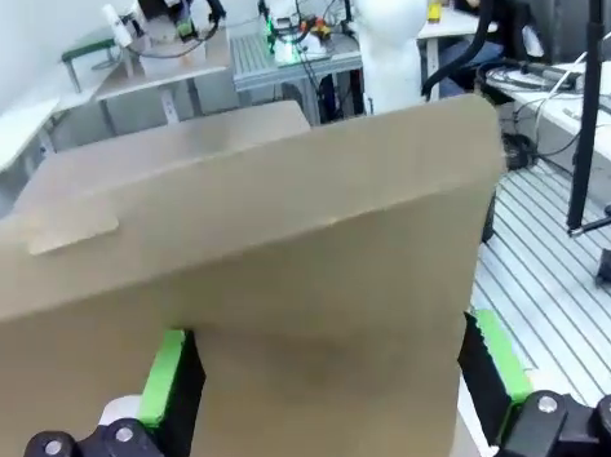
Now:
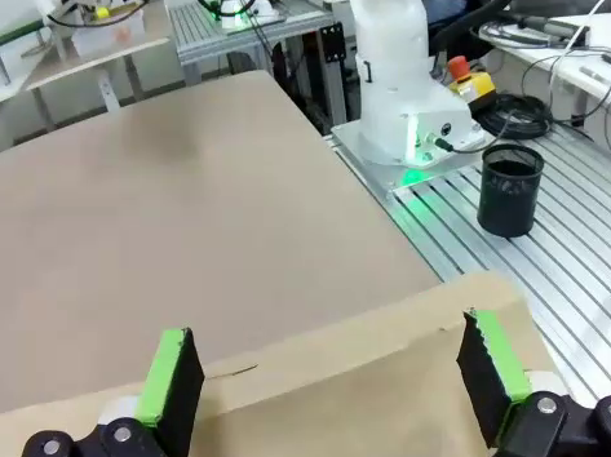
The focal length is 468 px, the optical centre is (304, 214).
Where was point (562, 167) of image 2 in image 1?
[530, 191]
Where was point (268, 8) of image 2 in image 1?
[316, 46]
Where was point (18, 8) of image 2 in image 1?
[91, 25]
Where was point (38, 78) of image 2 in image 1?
[106, 90]
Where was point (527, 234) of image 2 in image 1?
[485, 242]
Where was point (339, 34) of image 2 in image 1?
hidden
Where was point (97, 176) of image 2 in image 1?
[153, 170]
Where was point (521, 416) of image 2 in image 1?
on the gripper
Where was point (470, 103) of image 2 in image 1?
hidden
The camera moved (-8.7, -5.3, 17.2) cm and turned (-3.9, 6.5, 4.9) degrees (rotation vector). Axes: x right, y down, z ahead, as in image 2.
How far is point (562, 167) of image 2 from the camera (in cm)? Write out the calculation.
Match in image 1: (530, 191)
Lens distortion: too large to triangulate
Depth by eye ≈ 68.0 cm
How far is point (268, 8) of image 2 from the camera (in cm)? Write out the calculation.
Match in image 1: (316, 46)
Lens distortion: too large to triangulate
Depth by eye ≈ 160.4 cm
